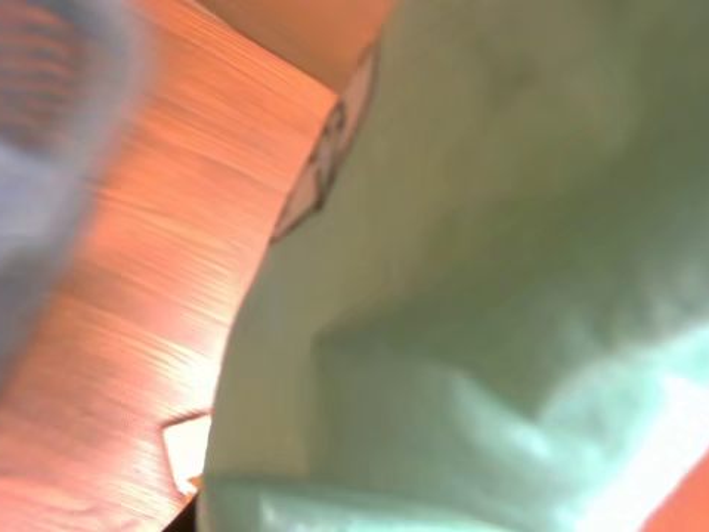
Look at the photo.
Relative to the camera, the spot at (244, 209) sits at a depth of 55.2 cm.
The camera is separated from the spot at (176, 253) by 50.7 cm.
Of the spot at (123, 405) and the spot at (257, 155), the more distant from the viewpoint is the spot at (257, 155).
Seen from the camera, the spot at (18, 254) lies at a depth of 44.0 cm.
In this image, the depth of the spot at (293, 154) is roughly 59.6 cm.
